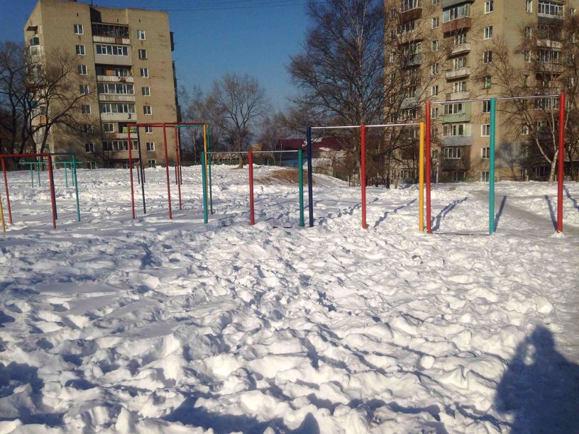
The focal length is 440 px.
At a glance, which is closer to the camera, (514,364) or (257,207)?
(514,364)

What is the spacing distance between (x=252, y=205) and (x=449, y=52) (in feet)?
56.6

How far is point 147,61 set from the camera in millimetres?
51438

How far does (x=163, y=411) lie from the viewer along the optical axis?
8.71 feet

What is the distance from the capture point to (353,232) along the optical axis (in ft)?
26.8

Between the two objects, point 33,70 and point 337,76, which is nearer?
point 337,76

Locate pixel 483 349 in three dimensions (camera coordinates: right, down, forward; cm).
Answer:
(152, 104, 348)

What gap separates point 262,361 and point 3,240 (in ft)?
19.3

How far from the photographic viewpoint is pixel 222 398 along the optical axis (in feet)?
9.19

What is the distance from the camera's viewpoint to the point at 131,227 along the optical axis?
8.40 metres

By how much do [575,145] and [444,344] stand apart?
34016 mm

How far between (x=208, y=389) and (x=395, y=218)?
742cm

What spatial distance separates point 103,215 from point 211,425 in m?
8.73

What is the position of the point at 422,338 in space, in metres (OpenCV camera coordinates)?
(1.10, 1.00, 3.67)

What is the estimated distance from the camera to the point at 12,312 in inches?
160

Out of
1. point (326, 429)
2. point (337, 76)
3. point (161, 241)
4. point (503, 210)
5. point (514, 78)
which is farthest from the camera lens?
point (514, 78)

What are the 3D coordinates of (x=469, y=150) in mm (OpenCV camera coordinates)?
(16722, -6168, 41344)

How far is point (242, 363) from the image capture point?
325 centimetres

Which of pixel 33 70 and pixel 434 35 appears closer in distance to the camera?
pixel 434 35

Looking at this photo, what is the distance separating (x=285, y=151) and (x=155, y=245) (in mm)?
3127

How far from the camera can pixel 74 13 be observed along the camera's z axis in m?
47.7

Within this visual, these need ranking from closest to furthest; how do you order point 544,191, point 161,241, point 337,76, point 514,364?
point 514,364, point 161,241, point 544,191, point 337,76

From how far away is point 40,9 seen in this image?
46250mm
